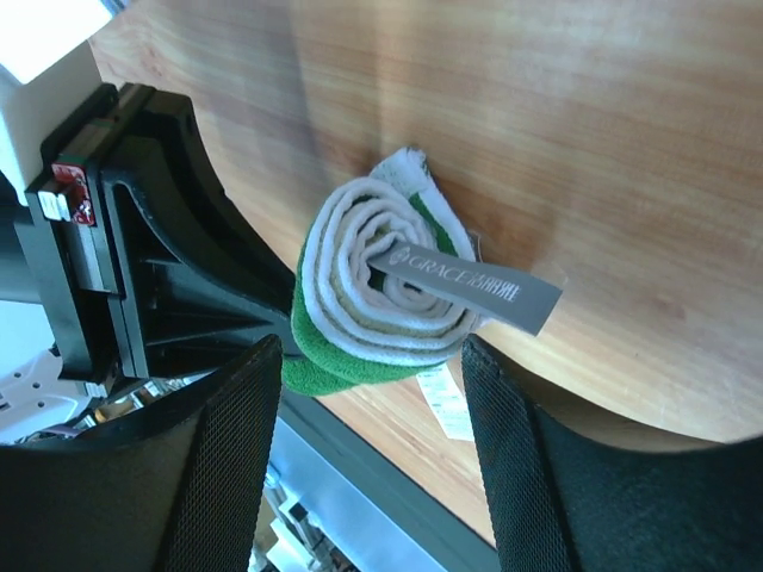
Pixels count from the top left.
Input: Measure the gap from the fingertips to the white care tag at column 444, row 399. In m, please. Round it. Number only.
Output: 0.10
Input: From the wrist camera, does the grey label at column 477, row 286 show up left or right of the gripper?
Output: right
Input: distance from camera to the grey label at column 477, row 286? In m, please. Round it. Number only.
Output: 0.12
